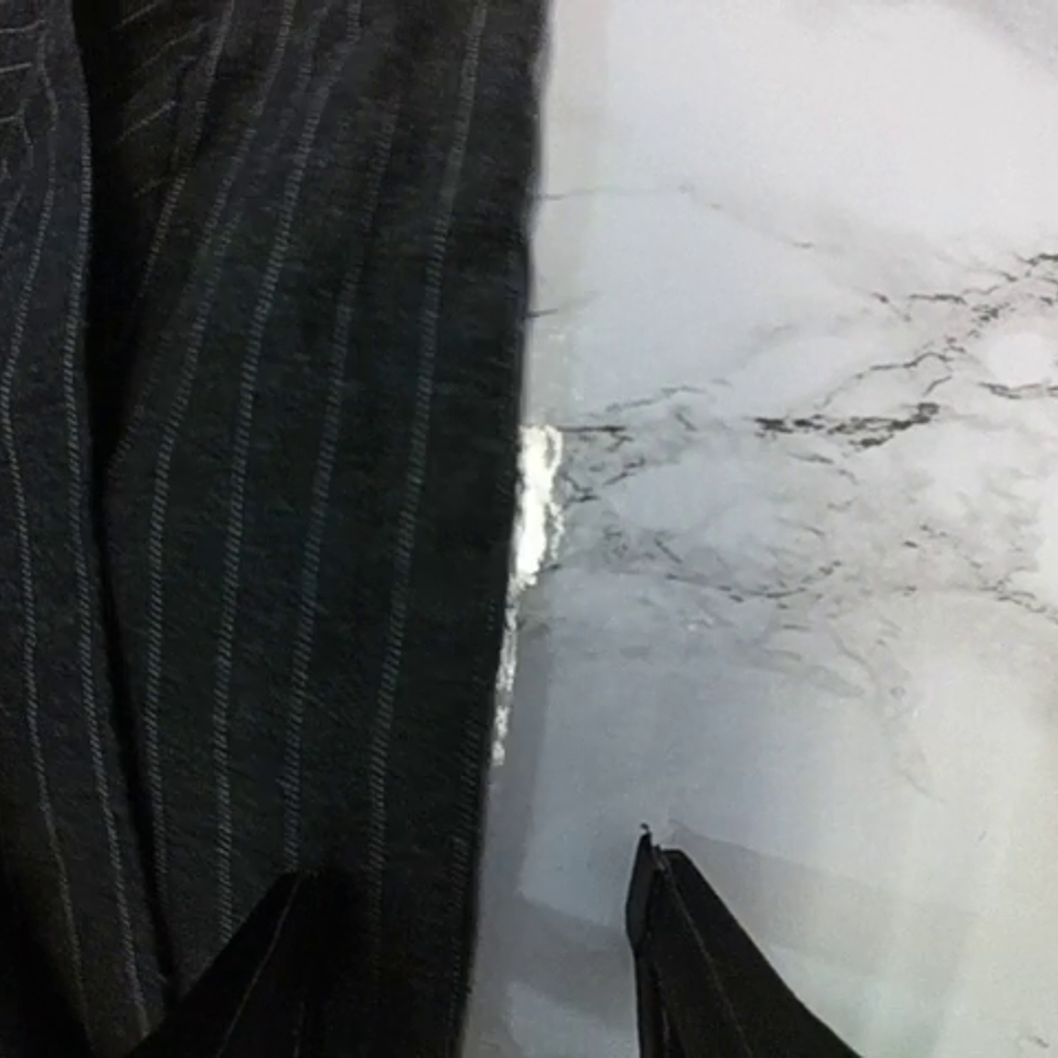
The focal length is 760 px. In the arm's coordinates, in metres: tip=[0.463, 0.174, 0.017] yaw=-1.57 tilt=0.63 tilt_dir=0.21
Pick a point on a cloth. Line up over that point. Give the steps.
Cloth: at (153, 285)
Where the gripper would land: (471, 901)
Offset right in the picture: about -0.049 m
Offset up in the picture: about 0.091 m
Picture right, in the arm's axes = (cos(yaw), sin(yaw)) = (cos(-1.57), sin(-1.57)) = (0.001, -1.000)
Picture up, in the arm's axes = (-sin(yaw), cos(yaw)) = (1.000, 0.001)
Move = offset right * picture right + offset up * picture up = -0.049 * (0.001, -1.000) + 0.091 * (1.000, 0.001) = (0.091, 0.049) m
Goal = tip + move = (0.463, 0.174) + (0.091, 0.049) = (0.554, 0.223) m
Distance to move = sqrt(0.091^2 + 0.049^2) = 0.103 m
Lined up before moving (within 0.02 m)? 0.103 >= 0.02, so no
